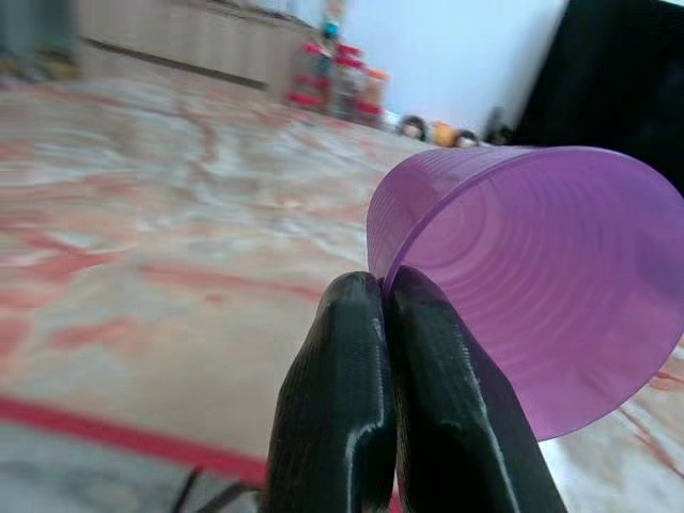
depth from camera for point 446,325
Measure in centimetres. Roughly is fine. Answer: 7 cm
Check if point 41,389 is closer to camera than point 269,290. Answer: Yep
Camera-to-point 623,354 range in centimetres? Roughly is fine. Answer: 12 cm
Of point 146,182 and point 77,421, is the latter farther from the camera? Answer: Nope
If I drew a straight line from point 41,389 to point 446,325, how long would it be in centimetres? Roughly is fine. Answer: 21 cm
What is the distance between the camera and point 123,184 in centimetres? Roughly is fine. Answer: 41 cm
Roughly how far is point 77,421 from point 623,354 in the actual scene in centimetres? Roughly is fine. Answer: 22 cm
